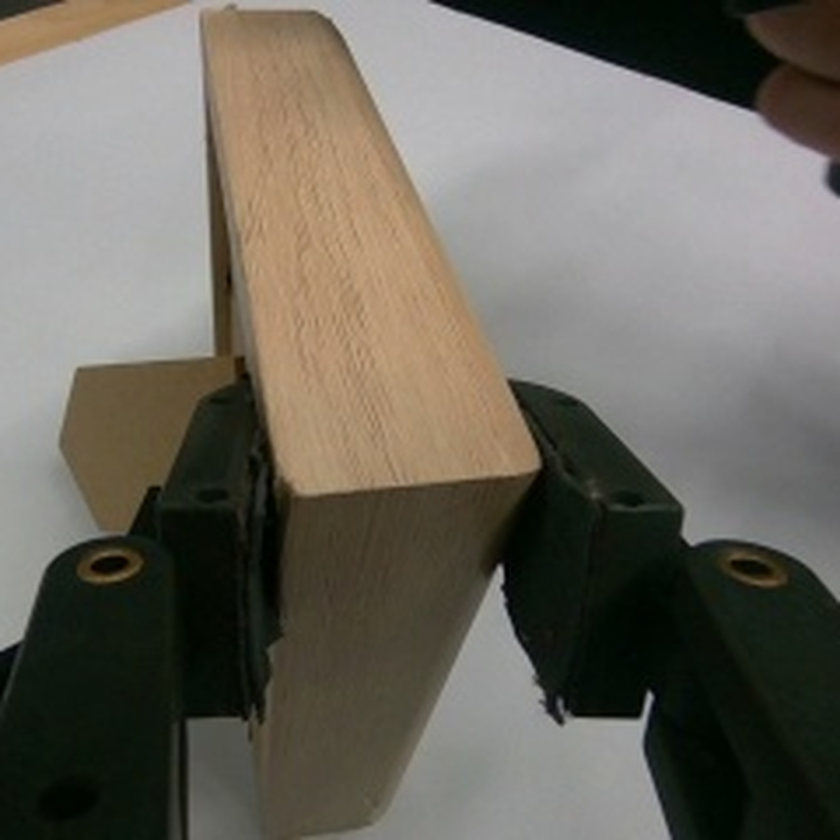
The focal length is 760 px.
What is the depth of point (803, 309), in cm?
30.0
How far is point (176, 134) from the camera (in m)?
0.355
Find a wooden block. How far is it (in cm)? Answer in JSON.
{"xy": [400, 439], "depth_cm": 6.7}
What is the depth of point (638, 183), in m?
0.355
